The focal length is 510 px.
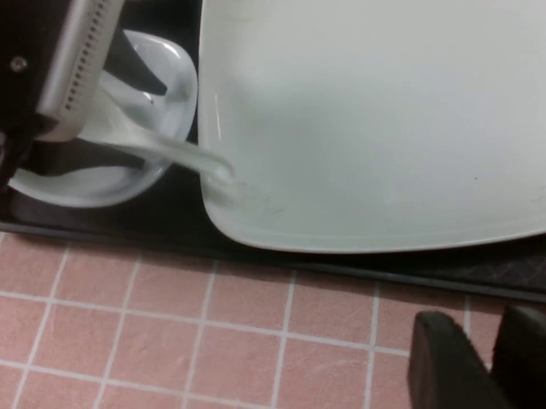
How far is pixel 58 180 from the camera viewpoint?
1.101ft

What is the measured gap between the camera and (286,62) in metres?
0.371

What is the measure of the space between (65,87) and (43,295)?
0.168 m

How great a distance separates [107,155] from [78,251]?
2.80 inches

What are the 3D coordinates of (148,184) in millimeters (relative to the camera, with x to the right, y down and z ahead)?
(-78, -12, 325)

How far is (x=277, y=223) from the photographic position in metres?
0.312

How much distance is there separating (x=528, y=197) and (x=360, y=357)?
0.135 metres

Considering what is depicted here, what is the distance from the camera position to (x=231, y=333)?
1.002ft

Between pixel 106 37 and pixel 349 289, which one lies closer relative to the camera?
pixel 106 37

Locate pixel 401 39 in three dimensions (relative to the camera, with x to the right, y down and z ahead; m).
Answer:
(0.091, -0.117, 0.366)

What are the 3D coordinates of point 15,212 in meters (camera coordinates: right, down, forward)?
(-0.172, 0.005, 0.352)

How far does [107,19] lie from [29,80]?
40 millimetres

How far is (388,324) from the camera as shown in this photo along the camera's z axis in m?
0.295

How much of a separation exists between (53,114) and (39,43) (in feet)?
0.090

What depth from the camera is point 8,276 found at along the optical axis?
0.337m

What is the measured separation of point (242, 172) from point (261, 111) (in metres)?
0.050

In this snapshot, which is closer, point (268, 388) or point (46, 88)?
point (46, 88)

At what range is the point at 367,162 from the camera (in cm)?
32.9

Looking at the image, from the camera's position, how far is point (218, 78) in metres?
0.365

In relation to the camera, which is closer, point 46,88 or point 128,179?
point 46,88

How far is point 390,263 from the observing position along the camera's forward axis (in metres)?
0.298
